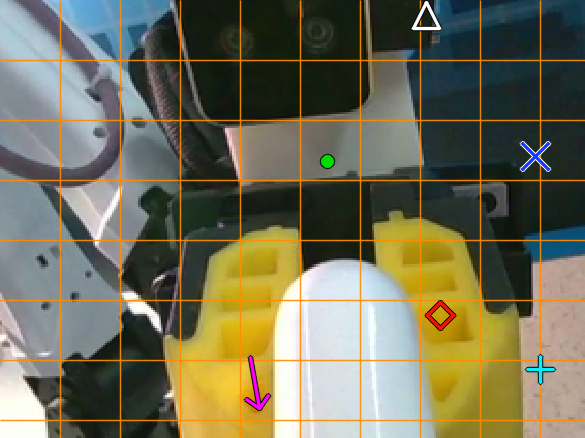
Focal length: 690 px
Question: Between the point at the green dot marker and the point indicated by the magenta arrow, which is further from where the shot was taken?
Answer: I think the point at the green dot marker.

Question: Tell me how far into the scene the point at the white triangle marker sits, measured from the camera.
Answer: Roughly 160mm.

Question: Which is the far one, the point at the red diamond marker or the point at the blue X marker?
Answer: The farther one is the point at the blue X marker.

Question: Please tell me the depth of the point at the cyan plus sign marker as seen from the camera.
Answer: The depth is 530mm.

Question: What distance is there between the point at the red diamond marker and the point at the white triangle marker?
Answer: roughly 74mm

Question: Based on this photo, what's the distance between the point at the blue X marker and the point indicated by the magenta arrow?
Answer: Straight line: 638mm.

